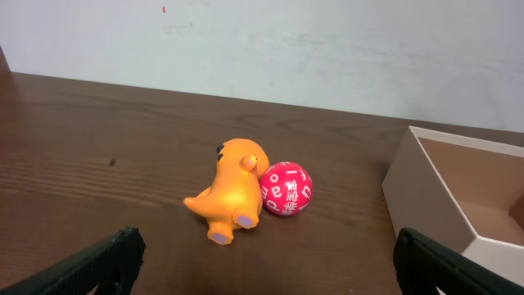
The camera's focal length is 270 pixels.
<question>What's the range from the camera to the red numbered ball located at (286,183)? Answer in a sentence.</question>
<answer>As far as I can tell, the red numbered ball located at (286,183) is 291 mm from the camera.</answer>
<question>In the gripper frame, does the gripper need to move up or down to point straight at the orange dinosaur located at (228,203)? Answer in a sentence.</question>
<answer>In gripper coordinates, the vertical direction toward the orange dinosaur located at (228,203) is down.</answer>
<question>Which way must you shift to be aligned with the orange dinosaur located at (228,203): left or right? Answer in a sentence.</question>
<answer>Relative to the gripper, the orange dinosaur located at (228,203) is on the left.</answer>
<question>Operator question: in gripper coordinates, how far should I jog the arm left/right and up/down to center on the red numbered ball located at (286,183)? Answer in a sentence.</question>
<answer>The alignment correction needed for the red numbered ball located at (286,183) in gripper coordinates is 25 mm to the right and 91 mm down.</answer>
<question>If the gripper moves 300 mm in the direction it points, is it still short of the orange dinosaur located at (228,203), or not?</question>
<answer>no</answer>
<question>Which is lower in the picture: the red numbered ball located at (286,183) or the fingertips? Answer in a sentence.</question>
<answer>In the picture, the fingertips appear lower than the red numbered ball located at (286,183).</answer>
